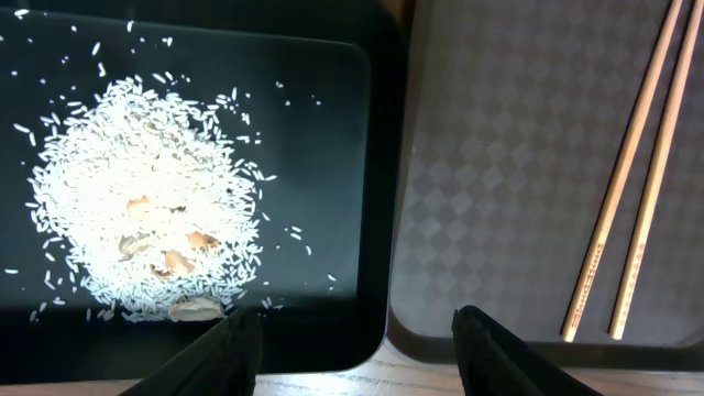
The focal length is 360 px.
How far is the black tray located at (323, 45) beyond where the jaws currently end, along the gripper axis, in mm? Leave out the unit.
143

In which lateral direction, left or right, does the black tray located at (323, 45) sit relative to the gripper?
left

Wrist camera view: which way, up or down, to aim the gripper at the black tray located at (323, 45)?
up

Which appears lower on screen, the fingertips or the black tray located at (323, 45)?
the fingertips

